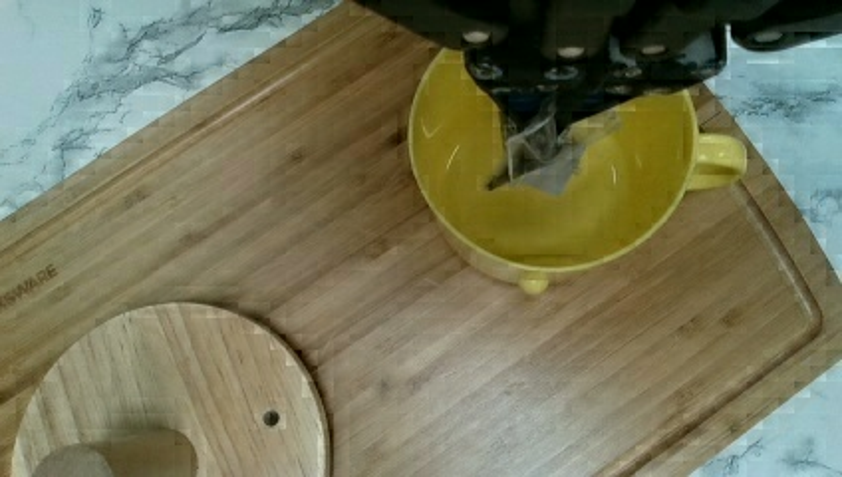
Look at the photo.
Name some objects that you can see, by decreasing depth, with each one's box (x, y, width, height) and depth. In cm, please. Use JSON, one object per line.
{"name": "wooden cutting board", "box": [0, 4, 842, 473], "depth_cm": 31.8}
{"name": "yellow pot", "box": [409, 50, 338, 244], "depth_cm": 28.6}
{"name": "round wooden lid", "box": [12, 304, 318, 173], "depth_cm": 27.3}

